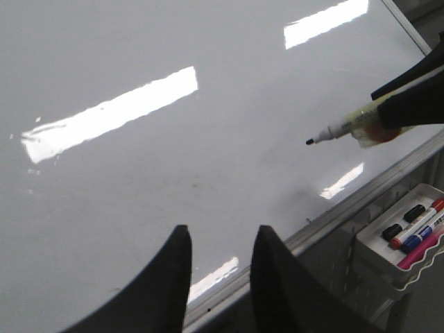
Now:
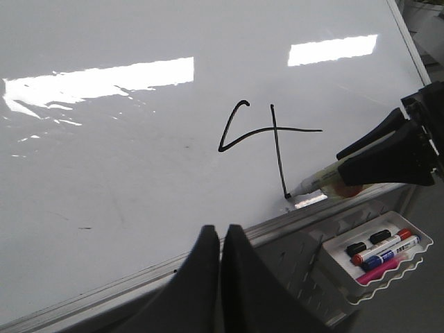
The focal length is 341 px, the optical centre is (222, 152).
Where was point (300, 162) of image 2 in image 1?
[310, 169]
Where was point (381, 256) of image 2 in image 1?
[419, 234]
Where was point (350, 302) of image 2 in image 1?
[396, 288]
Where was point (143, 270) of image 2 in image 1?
hidden
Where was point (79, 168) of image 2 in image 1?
[97, 234]
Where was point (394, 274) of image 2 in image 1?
[436, 250]
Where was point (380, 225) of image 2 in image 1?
[412, 201]
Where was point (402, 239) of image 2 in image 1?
[437, 211]
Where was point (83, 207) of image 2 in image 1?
[109, 270]
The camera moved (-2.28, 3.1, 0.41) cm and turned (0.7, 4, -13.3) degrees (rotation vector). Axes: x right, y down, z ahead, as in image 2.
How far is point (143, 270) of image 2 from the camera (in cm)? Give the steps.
In image 1: hidden, so can't triangulate
Estimated depth ≈ 27.5 cm
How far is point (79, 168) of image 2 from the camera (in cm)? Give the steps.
In image 1: (97, 234)
Lens distortion: small
With the camera's turn undone = (97, 234) rotated by (-0.7, -4, 13.3) degrees = (52, 206)
Shift in y = 206 - 168 = 38 px
Pixels from centre = 206 - 152 = 54 px
Depth = (focal length * move down - pixels from centre * move ahead) / shift = (341 * 3.1 - 54 * 0.41) / 38 = (1057.1 - 22.14) / 38 = 1034.96 / 38 = 27.2 cm
